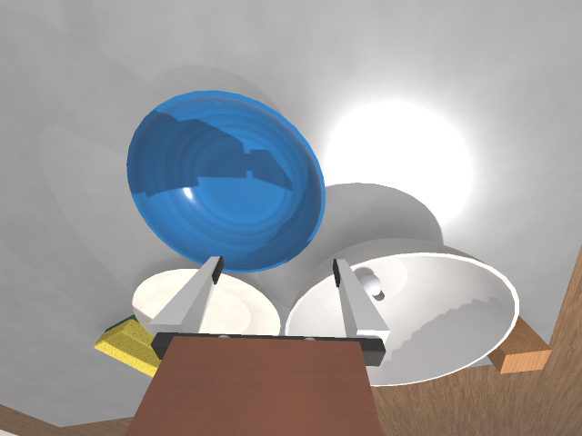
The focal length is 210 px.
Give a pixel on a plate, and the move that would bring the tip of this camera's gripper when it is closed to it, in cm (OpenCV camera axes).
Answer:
(224, 308), offset (-8.1, 9.2, 14.5)

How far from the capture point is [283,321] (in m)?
0.300

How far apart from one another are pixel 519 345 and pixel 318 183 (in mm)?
316

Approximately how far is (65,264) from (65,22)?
25.1cm

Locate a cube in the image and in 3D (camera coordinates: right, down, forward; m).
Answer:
(520, 351), at (0.263, 0.153, 0.244)

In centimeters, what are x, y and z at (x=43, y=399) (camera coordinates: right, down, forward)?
(-54.7, 40.1, 47.0)

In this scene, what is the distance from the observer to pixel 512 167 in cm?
18.1

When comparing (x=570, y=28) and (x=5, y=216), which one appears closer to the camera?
(x=570, y=28)

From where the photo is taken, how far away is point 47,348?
1.173 ft

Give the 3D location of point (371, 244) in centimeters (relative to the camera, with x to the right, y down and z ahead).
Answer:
(6.4, 2.1, 16.9)

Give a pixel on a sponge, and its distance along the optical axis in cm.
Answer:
[130, 345], 29.5 cm

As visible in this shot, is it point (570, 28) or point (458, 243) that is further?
point (458, 243)

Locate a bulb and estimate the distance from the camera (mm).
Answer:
[372,286], 225 mm

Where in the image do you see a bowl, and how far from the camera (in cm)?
[225, 181], 19.1 cm

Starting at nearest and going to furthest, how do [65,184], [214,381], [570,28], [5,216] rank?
[214,381]
[570,28]
[65,184]
[5,216]

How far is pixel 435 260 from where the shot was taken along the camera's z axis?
0.693 feet

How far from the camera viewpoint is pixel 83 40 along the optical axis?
0.146 m

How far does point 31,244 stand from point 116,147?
0.181m

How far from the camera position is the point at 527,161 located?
0.178 meters

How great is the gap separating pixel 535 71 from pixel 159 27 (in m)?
0.257

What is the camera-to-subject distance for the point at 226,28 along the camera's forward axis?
0.140 m

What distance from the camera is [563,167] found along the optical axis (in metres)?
0.180
